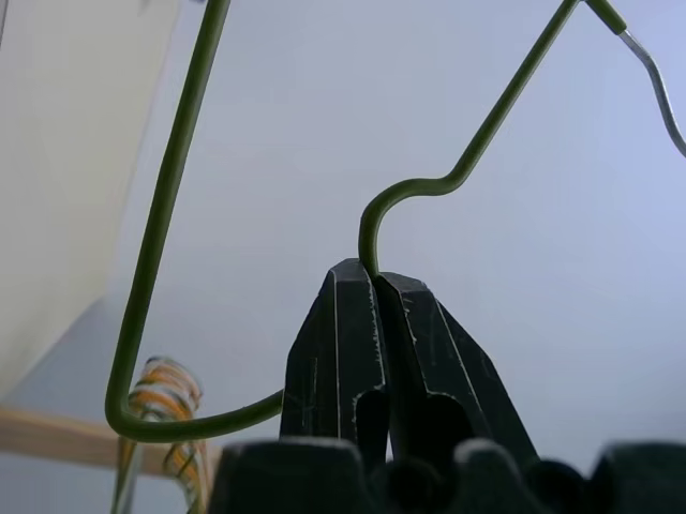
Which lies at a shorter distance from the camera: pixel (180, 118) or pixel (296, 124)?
Pixel (180, 118).
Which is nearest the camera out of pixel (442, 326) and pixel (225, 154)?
Pixel (442, 326).
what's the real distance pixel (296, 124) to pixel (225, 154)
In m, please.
0.106 m.
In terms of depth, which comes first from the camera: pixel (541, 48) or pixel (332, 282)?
Pixel (332, 282).
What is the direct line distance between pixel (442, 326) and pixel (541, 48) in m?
0.099 m.
